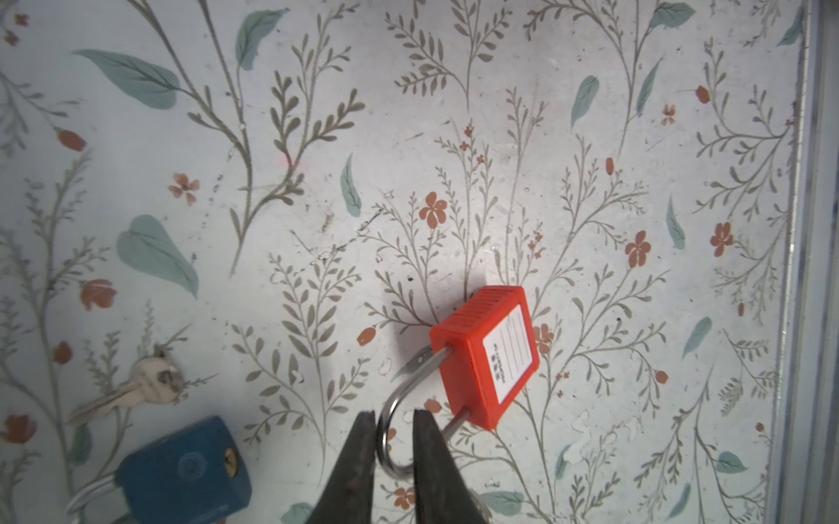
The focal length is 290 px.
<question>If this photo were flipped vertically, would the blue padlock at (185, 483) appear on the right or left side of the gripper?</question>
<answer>left</answer>
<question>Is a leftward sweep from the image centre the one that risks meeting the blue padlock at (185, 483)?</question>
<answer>yes</answer>
